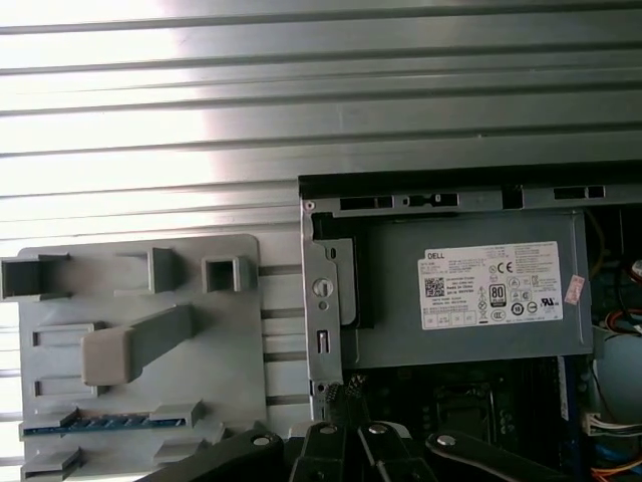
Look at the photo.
> I'd like to know the distance between the surface at (83, 153) and the surface at (136, 169). I need it in mm. Reply in plain English.
That's roughly 53 millimeters.
> I'm wondering how far the surface at (380, 71) is from the surface at (171, 355). I need it in mm. Reply in plain English.
About 327 millimeters, straight-line.
> Estimate the true distance between the surface at (254, 406) and the surface at (51, 449). I need it in mm. Reply in plain English.
Looks like 185 millimeters.
> Let me know the depth of the surface at (136, 169). I need it in mm. Reply in plain English.
Approximately 369 millimeters.
> Let me know whether the surface at (254, 406) is farther from the camera than 300 millimeters.
Yes.
